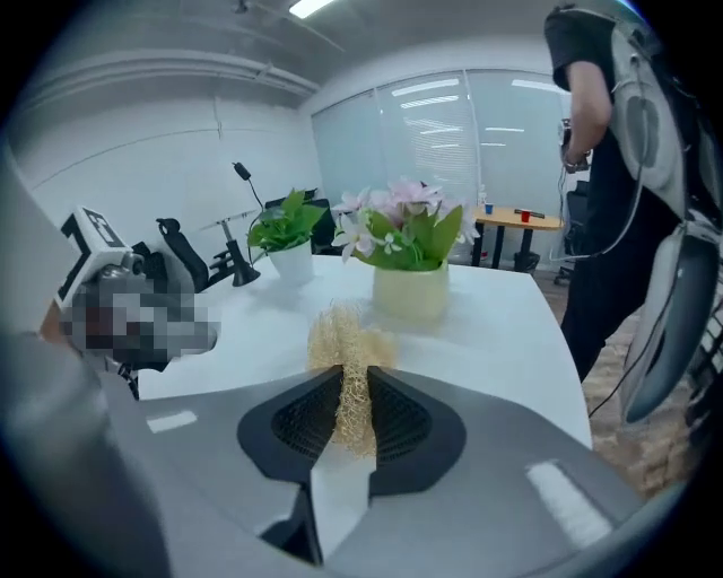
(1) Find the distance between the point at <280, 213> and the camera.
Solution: 336 millimeters
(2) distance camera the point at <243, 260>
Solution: 465 millimeters
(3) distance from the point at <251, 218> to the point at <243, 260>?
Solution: 1707 millimeters
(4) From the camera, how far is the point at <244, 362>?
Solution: 205 millimeters
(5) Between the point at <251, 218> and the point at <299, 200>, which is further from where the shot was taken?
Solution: The point at <251, 218>
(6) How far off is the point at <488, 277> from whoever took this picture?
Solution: 309 millimeters
